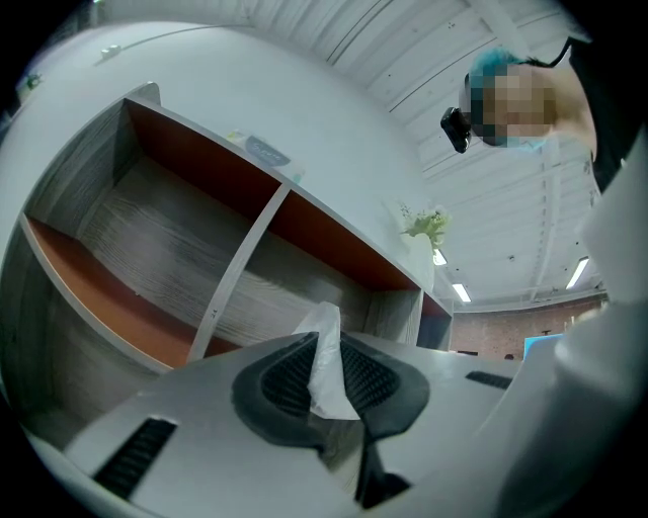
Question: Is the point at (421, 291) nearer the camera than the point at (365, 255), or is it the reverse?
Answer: The point at (365, 255).

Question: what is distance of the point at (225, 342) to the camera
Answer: 7.5in.

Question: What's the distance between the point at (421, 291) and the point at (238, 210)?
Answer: 14.5in.

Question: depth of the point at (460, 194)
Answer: 52.4in.

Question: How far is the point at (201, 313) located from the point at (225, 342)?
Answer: 2.2in.

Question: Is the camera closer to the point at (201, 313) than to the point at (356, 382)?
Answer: No.

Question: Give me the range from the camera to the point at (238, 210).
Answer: 9.0in.

